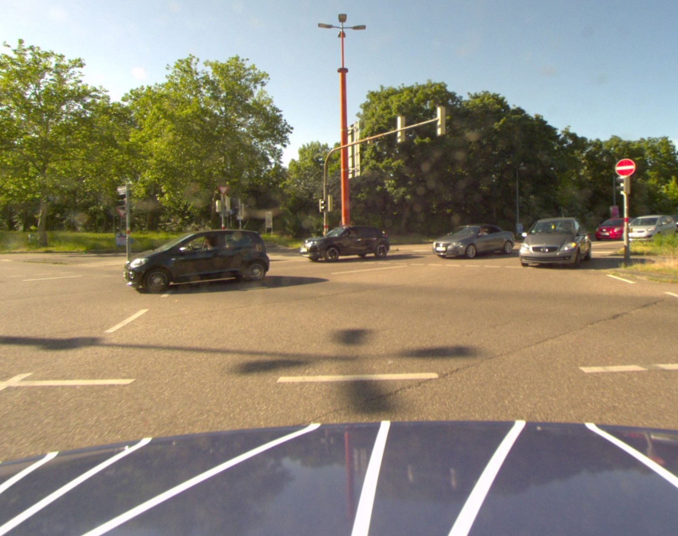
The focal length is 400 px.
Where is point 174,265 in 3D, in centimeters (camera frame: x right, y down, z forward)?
(-387, -12, 1026)

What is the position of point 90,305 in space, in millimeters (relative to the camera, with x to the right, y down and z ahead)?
(-5324, 753, 9593)

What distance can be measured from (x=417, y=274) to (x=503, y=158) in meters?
24.3

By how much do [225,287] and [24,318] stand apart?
13.2 ft

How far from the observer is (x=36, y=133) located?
27469 millimetres

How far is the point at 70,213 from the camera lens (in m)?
76.9

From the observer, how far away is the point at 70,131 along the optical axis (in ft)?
94.6

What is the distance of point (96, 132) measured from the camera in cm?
2913

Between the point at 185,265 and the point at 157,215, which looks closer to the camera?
the point at 185,265

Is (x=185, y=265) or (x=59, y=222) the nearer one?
(x=185, y=265)

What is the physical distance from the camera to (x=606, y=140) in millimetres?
45988

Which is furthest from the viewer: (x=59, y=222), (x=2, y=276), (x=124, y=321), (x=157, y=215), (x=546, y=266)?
(x=59, y=222)

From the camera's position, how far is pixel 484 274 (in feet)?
38.1

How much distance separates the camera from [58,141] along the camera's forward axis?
94.4 ft

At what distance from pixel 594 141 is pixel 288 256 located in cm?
4447

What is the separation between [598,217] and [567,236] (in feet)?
138

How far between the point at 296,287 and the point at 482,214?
29127 millimetres

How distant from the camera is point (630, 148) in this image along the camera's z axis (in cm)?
4268

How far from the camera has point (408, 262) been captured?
16226 millimetres

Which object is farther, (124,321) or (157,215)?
(157,215)

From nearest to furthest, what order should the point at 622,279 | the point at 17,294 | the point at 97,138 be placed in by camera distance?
the point at 622,279 → the point at 17,294 → the point at 97,138

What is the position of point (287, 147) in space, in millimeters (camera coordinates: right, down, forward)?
(-4889, -12066, 39476)

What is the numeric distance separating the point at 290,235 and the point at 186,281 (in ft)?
85.6
